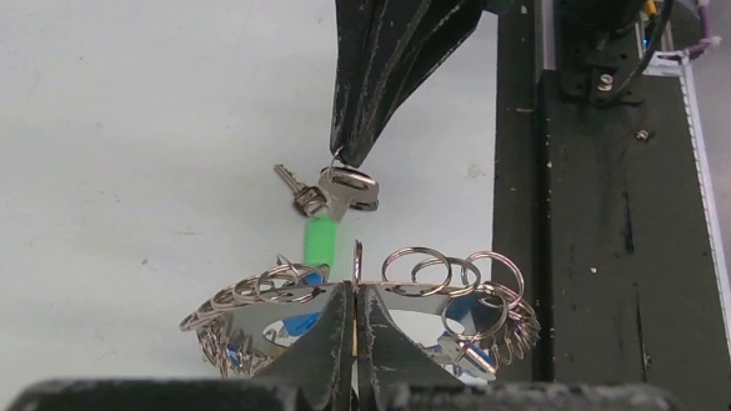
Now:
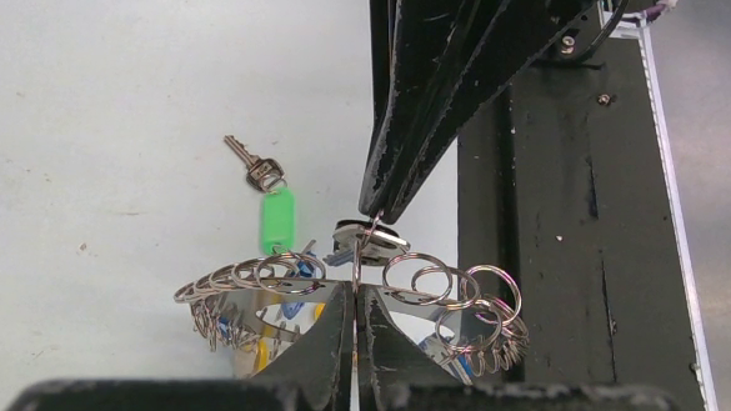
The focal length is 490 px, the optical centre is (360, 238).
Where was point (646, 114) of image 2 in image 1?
[686, 150]
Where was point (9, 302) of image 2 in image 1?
[78, 309]
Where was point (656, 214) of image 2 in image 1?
[695, 249]
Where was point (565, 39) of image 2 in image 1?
[603, 77]
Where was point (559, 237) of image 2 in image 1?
[593, 269]
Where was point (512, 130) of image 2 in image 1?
[549, 164]
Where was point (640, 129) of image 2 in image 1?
[679, 165]
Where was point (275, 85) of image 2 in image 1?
[323, 119]
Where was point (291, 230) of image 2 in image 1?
[332, 253]
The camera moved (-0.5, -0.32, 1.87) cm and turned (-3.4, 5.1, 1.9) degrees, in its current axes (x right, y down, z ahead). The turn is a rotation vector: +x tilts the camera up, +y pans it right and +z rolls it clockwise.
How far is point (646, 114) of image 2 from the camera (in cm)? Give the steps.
Same point in image 1: (686, 150)
Lens distortion: small
Corrected for the turn = (686, 150) rotated by (3.4, -5.1, -1.9) degrees = (627, 115)
Disparity in x = 627 - 646 = -19 px
Pixels from centre = 627 - 360 = 267 px
Depth = (focal length * move right - pixels from centre * move ahead) / disparity = (490 * (-0.5) - 267 * 1.87) / (-19) = (-245 - 499.29) / (-19) = -744.29 / (-19) = 39.2 cm
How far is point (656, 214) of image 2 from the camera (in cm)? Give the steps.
Same point in image 1: (695, 249)
Lens distortion: small
Corrected for the turn = (695, 249) rotated by (3.4, -5.1, -1.9) degrees = (635, 210)
Disparity in x = 635 - 656 = -21 px
Pixels from centre = 635 - 360 = 275 px
Depth = (focal length * move right - pixels from centre * move ahead) / disparity = (490 * (-0.5) - 275 * 1.87) / (-21) = (-245 - 514.25) / (-21) = -759.25 / (-21) = 36.2 cm
